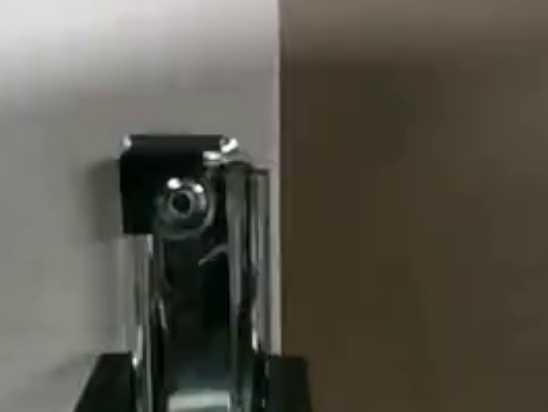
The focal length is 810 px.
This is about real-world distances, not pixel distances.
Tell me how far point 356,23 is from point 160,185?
324 millimetres

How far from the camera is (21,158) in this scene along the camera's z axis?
0.208 metres

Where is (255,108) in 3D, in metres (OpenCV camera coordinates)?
(-0.005, -0.025, 0.203)

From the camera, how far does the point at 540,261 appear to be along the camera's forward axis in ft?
1.706

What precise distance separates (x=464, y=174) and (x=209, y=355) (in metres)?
0.380

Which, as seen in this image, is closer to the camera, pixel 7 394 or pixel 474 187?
pixel 7 394

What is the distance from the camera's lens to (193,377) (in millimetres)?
151

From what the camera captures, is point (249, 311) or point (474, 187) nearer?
point (249, 311)

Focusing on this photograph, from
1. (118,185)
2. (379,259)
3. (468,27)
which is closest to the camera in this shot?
(118,185)

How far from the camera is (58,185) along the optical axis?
209 mm

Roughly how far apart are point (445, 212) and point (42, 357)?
34.3 centimetres

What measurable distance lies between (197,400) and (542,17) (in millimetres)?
397

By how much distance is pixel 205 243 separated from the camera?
18.7cm

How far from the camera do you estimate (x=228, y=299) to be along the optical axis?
17.7cm

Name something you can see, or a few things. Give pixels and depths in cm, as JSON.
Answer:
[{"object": "dark metal clip", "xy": [187, 346], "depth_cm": 15.1}]

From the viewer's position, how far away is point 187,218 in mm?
187

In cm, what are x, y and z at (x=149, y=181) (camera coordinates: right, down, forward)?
(-2.9, -0.6, 18.6)

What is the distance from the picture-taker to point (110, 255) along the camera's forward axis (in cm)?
20.4
